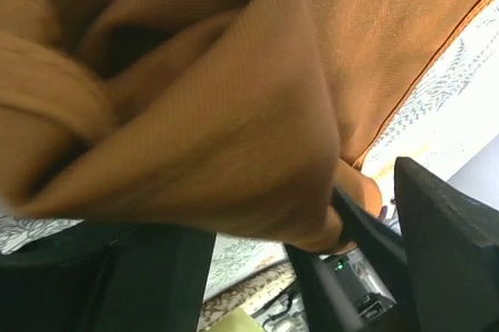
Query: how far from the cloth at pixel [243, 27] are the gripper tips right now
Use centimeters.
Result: That's about 8.2 centimeters.
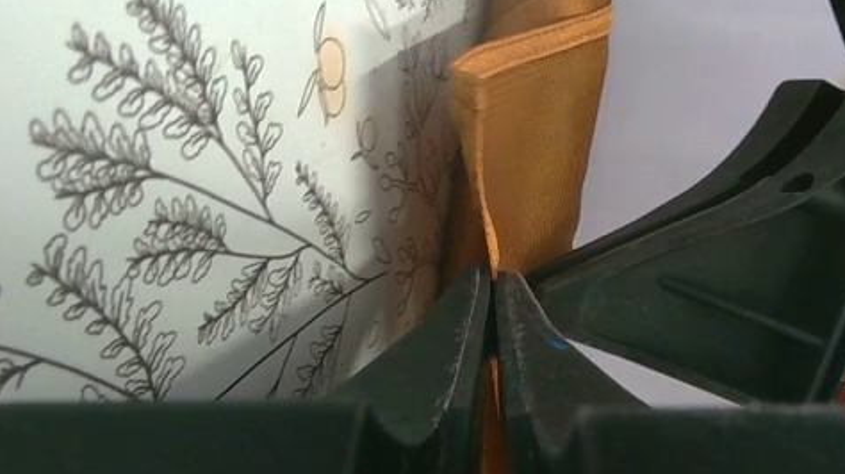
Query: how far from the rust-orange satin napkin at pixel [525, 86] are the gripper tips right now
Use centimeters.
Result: That's about 4.9 centimeters.
